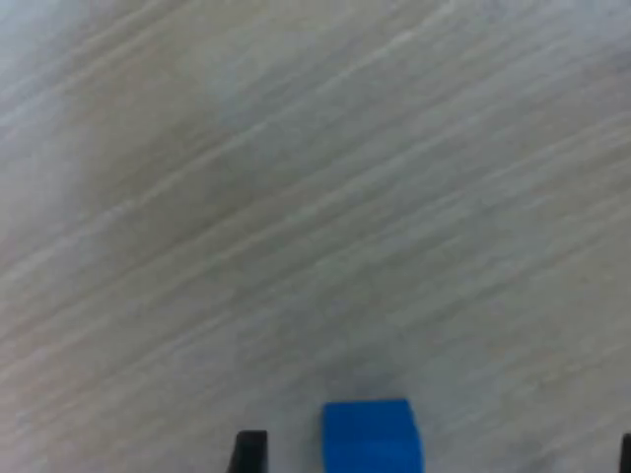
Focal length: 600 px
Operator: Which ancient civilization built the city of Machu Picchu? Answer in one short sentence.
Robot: The Inca built Machu Picchu.
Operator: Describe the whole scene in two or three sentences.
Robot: The photo looks down at a greyish-brown surface with a streaky, wood-like grain running diagonally. A blue block sits at the bottom edge, between two dark gripper tips that are partly in view. The rest of the surface is mostly empty, and the picture is a little blurry.
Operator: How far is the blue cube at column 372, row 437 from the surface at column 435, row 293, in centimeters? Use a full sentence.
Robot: Between the blue cube at column 372, row 437 and the surface at column 435, row 293, the distance is 4.4 centimeters.
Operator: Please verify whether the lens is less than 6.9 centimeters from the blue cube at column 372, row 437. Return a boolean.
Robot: false
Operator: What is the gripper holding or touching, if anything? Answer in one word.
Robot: Nothing
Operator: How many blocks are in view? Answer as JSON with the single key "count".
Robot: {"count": 1}
